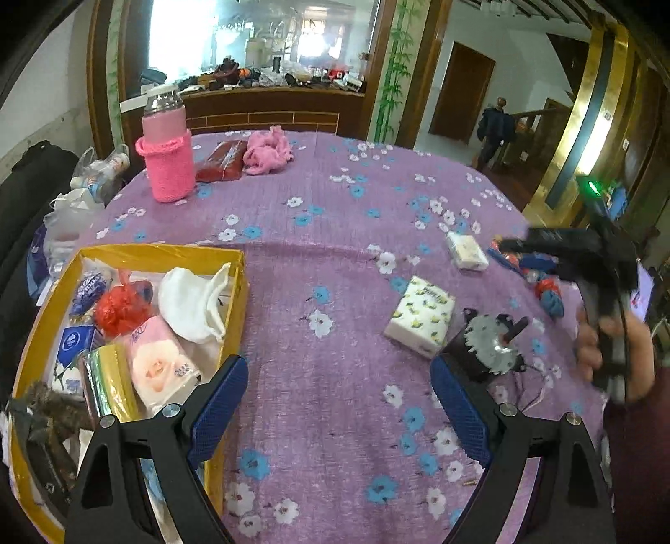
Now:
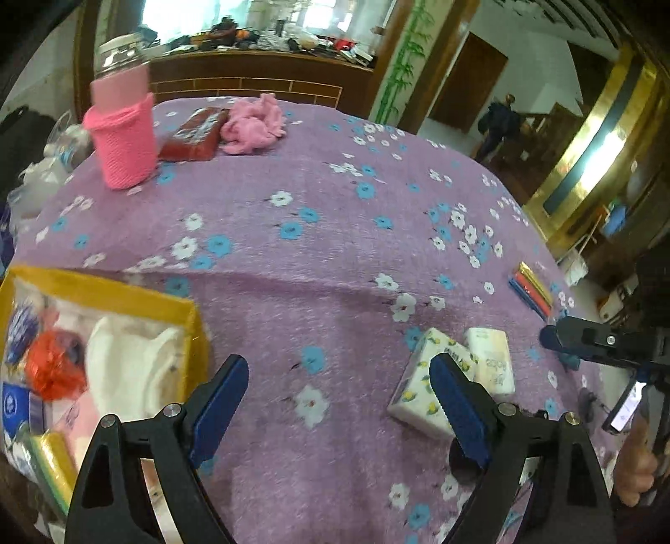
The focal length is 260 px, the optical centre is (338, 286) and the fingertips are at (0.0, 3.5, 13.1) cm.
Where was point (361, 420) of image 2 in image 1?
[357, 332]
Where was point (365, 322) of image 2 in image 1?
[359, 272]
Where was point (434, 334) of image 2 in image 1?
[415, 279]
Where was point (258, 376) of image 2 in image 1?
[282, 306]
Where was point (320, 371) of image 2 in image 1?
[326, 302]
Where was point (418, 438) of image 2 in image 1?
[406, 351]
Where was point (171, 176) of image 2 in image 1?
[208, 192]
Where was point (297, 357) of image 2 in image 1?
[309, 294]
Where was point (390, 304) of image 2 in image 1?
[376, 260]
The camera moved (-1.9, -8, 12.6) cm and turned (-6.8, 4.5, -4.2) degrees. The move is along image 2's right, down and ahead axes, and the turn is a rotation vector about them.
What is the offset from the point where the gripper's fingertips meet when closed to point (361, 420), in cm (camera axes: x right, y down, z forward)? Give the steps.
Same point in image 1: (357, 332)
Lens distortion: too large to triangulate
Depth by eye ≈ 14.5 cm
Right of the camera ≈ 1.4 cm
Down from the camera ≈ 8.3 cm
Offset = (right, down, depth) - fingertips = (1.4, 8.3, 14.5) - (0.0, 3.5, 13.1) = (1.4, 4.8, 1.4) cm
Between the fingers? no
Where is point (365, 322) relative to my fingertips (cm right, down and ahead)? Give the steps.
Same point in image 1: (359, 272)
Lens distortion: small
With the camera's turn undone = (359, 272) rotated by (6.8, -4.5, 4.2) degrees = (341, 242)
Parallax in y = 242 - 322 = -80 px
Pixels from centre = 242 - 286 = -44 px
Depth = (focal length · move down - pixels from centre · move ahead) / parallax = (260 · (-8) - (-44) · 12.6) / (-80) = (-2080 - (-554.4)) / (-80) = -1525.6 / (-80) = 19.1 cm
Right of the camera = (x - centre x) · depth / focal length = (365 - 338) · 19.1 / 260 = 2.0 cm
Down from the camera = (y - centre y) · depth / focal length = (322 - 286) · 19.1 / 260 = 2.6 cm
Offset = (right, down, depth) - fingertips = (2.0, 2.6, 19.1) - (0.0, 3.5, 13.1) = (2.0, -0.9, 6.0) cm
Between the fingers? no
